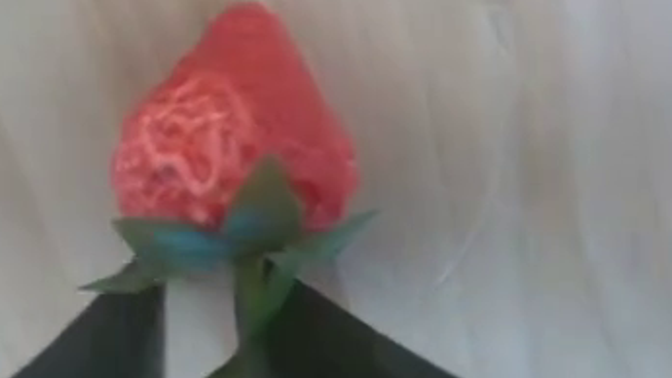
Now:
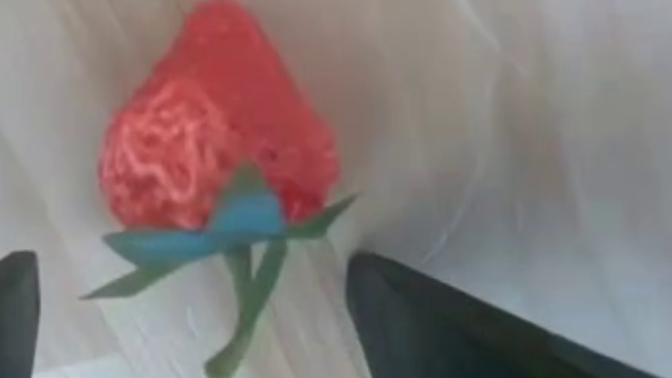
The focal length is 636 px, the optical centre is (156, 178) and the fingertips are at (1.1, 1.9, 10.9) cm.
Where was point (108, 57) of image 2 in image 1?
[124, 56]
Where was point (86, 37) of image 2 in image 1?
[103, 35]
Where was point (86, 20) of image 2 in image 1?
[106, 17]
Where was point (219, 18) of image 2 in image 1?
[247, 19]
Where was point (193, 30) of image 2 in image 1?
[220, 28]
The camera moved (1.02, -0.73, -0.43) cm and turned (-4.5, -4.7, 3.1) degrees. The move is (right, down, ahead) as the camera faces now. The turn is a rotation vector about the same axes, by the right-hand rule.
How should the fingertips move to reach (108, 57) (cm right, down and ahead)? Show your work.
Same point in image 1: (124, 56)
Lens distortion: small
Without the rotation = (124, 56) rotated by (4.5, 4.7, -3.1) degrees = (168, 4)
Disparity in x = 168 - 108 = 60 px
Pixels from centre = 168 - 156 = 12 px
Depth = (focal length * move right - pixels from centre * move ahead) / disparity = (636 * 1.02 - 12 * (-0.43)) / 60 = (648.72 - (-5.16)) / 60 = 653.88 / 60 = 10.9 cm
Right of the camera = (x - centre x) * depth / focal length = (108 - 156) * 10.9 / 636 = -0.8 cm
Down from the camera = (y - centre y) * depth / focal length = (57 - 178) * 10.9 / 636 = -2.1 cm
Offset = (right, down, depth) - fingertips = (-0.8, -2.1, 10.9) - (1.1, 1.9, 10.9) = (-1.9, -4.0, 0.0) cm
Is that point where the fingertips would close? no
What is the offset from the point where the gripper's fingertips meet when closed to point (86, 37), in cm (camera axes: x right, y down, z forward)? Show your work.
Same point in image 1: (103, 35)
Lens distortion: small
Without the rotation = (103, 35) rotated by (4.5, 4.7, -3.1) degrees = (146, -16)
Disparity in x = 146 - 86 = 60 px
Pixels from centre = 146 - 156 = -10 px
Depth = (focal length * move right - pixels from centre * move ahead) / disparity = (636 * 1.02 - (-10) * (-0.43)) / 60 = (648.72 - 4.3) / 60 = 644.42 / 60 = 10.7 cm
Right of the camera = (x - centre x) * depth / focal length = (86 - 156) * 10.7 / 636 = -1.2 cm
Down from the camera = (y - centre y) * depth / focal length = (37 - 178) * 10.7 / 636 = -2.4 cm
Offset = (right, down, depth) - fingertips = (-1.2, -2.4, 10.7) - (1.1, 1.9, 10.9) = (-2.3, -4.3, -0.2) cm
Is that point where the fingertips would close? no
